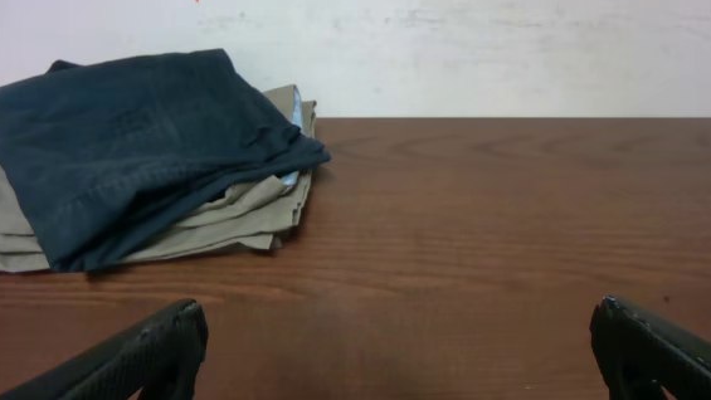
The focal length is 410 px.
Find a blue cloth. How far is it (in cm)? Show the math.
Pixel: (130, 135)
Edge pixels: (17, 194), (247, 83)
Size in the image = √((247 − 17)² + (194 − 83)²) = 255 px
Actual size ≈ 24.8 cm
Distance = focal length × actual size / size in the image = 410 × 24.8 / 255 = 39.9 cm
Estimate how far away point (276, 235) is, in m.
0.352
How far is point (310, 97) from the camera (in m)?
0.596
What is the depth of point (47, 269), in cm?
32.9
